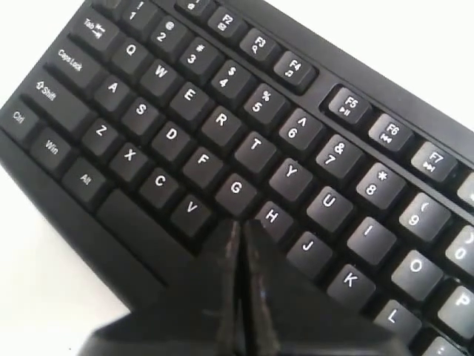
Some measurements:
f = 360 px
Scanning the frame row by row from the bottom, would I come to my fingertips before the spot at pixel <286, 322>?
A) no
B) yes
A) no
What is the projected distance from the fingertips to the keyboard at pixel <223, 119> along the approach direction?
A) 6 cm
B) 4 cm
A) 6 cm
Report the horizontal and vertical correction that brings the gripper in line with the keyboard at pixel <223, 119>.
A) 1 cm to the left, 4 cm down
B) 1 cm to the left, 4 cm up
B) 1 cm to the left, 4 cm up
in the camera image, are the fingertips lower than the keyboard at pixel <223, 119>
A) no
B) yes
B) yes
